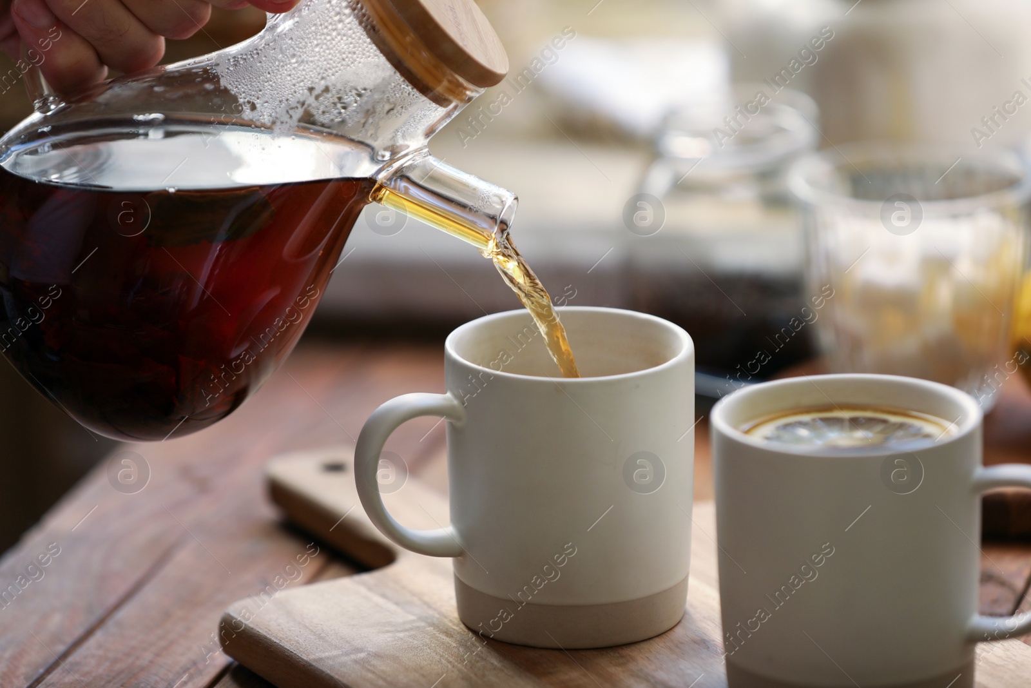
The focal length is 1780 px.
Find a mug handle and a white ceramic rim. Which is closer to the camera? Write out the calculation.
Mug handle: at (371, 465), depth: about 58.1 cm
White ceramic rim: at (839, 453), depth: about 50.9 cm
Comparison: 50.9 < 58.1
Answer: white ceramic rim
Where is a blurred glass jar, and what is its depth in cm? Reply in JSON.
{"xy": [727, 231], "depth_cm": 84.2}
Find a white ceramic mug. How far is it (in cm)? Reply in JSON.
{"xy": [559, 478], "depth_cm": 56.3}
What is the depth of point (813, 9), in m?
0.96
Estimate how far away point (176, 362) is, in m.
0.56
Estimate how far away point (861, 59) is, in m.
0.95
